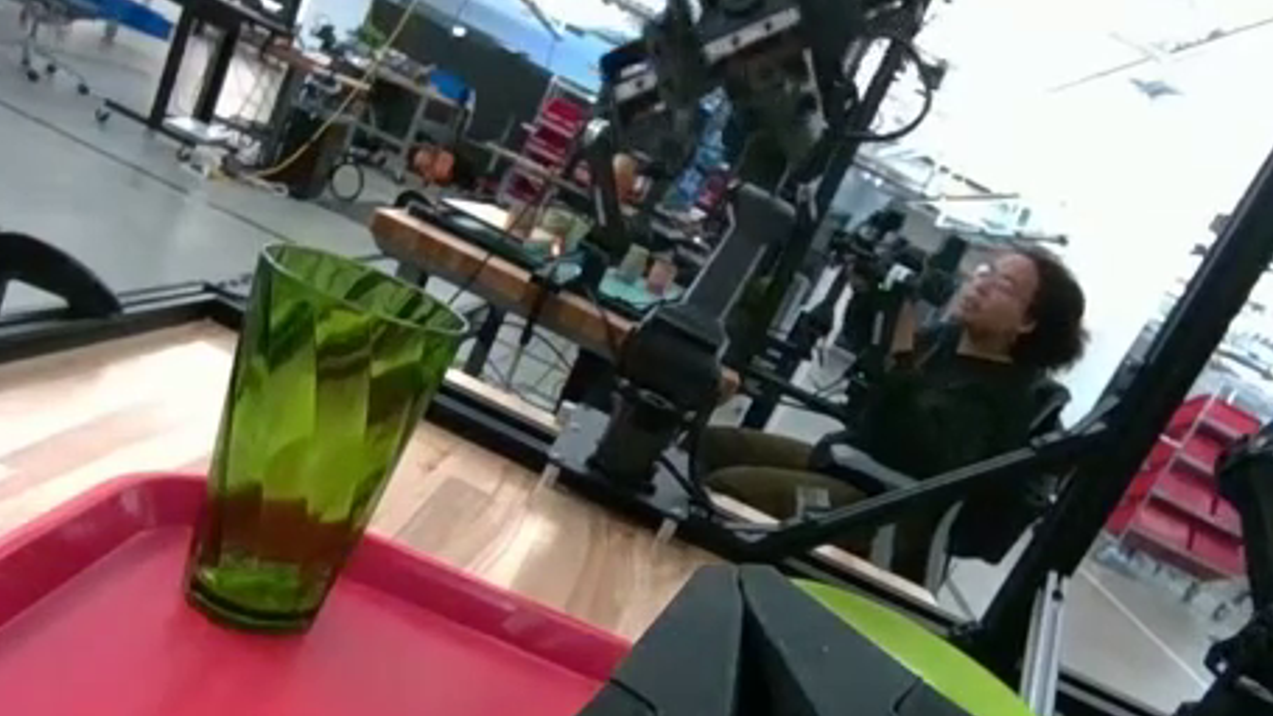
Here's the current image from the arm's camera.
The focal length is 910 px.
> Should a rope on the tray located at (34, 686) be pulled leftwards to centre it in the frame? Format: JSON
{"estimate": "no"}
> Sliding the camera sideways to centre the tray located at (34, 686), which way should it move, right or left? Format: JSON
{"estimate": "left"}
